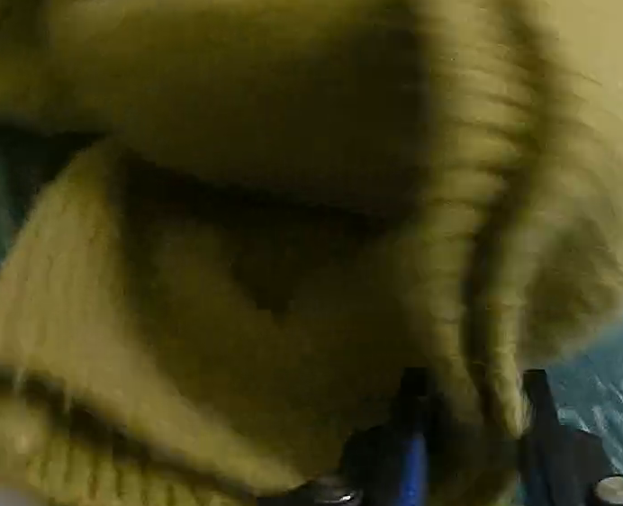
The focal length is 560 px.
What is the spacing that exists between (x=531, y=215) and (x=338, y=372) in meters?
0.063

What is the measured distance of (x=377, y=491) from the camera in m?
0.075

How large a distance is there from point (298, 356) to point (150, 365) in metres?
0.035

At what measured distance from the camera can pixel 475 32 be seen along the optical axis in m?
0.078

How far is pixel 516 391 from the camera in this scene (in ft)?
0.283

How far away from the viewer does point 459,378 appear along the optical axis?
3.46 inches

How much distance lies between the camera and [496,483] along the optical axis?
0.315ft

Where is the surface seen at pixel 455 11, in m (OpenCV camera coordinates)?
(0.021, -0.038, 0.078)

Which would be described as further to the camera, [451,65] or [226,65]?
[226,65]

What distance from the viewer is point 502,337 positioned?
8.4cm

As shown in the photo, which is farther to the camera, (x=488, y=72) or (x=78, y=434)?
(x=78, y=434)

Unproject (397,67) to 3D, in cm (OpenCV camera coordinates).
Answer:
(1.4, -3.2, 9.1)

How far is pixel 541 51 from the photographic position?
0.249 feet

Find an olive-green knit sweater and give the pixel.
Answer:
(315,163)

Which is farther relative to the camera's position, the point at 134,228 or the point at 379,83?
the point at 134,228

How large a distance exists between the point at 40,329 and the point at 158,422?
0.034 m

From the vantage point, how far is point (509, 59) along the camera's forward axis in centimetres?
7.7
